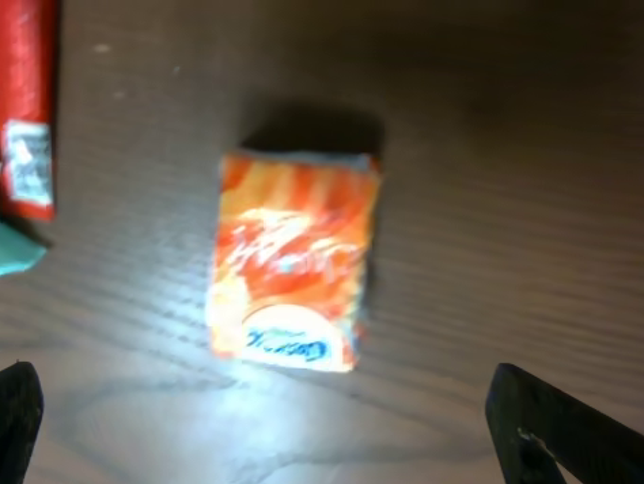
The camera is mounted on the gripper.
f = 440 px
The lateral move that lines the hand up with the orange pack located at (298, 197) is 1.2 centimetres right.
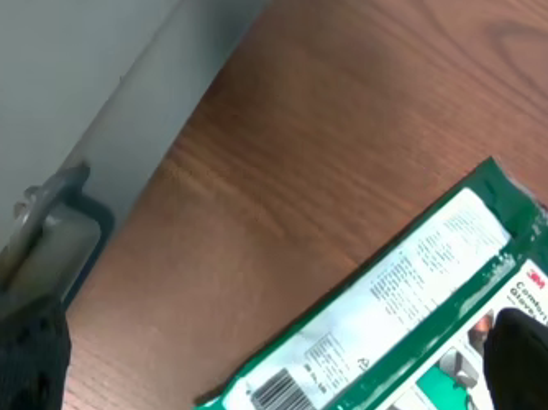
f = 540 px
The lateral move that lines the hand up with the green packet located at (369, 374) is 6.7 centimetres right.
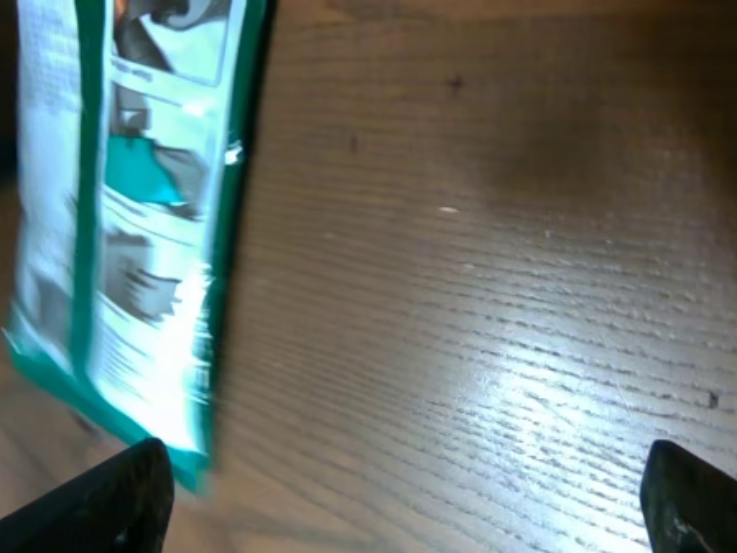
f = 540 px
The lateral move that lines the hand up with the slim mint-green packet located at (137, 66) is 9.9 centimetres left.
